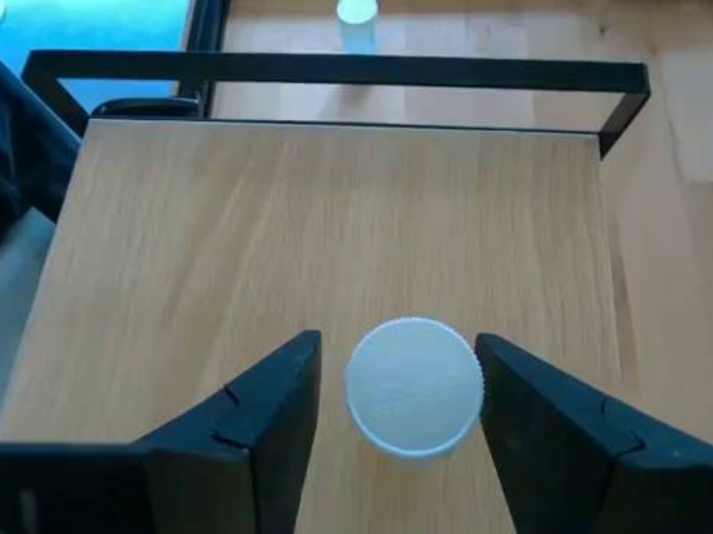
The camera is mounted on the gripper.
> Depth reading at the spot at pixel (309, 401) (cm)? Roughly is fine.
9
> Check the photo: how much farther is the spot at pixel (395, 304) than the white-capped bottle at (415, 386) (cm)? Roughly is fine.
6
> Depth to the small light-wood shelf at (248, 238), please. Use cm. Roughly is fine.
18
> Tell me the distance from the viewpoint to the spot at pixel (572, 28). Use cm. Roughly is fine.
39
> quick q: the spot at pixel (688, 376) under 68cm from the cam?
Yes.
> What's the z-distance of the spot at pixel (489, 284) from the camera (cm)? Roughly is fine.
17
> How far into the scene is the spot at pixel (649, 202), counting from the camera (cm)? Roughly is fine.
33
